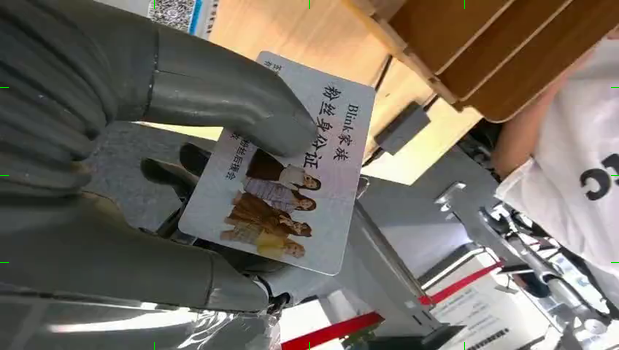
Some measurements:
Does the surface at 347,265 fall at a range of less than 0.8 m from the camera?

no

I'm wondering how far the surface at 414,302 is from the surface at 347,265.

0.32 m

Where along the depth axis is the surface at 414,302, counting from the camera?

1.36 m

